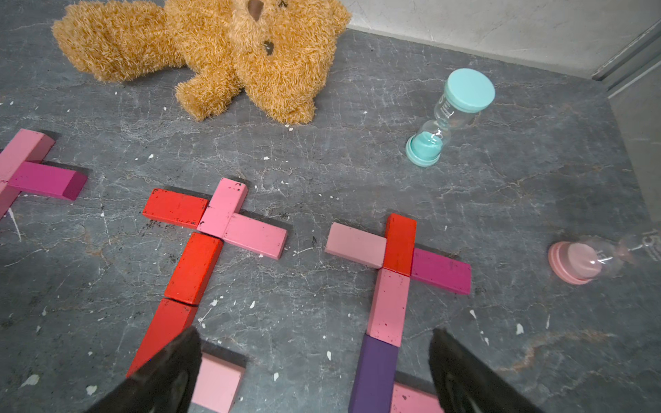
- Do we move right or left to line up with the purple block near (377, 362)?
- Going by the photo, right.
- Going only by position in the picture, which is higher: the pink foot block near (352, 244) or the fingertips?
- The pink foot block near (352, 244) is higher in the picture.
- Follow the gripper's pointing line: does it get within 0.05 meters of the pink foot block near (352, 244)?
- Nope.
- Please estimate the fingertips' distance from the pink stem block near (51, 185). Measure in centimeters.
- The gap is 32.8 centimeters.
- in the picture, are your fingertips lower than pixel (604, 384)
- Nope.
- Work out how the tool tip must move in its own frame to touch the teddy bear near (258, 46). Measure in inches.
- The fingertips will meet the teddy bear near (258, 46) after a gripper-frame move of 2.5 inches left, 4.7 inches up and 8.7 inches forward.
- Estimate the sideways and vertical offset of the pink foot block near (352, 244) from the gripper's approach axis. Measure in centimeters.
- It's 3.3 centimeters right and 5.2 centimeters down in the gripper's frame.
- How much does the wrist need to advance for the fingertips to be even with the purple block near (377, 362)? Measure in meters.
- Close to 0.063 meters.
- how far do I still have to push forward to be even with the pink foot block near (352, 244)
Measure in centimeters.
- 13.6 centimeters forward.
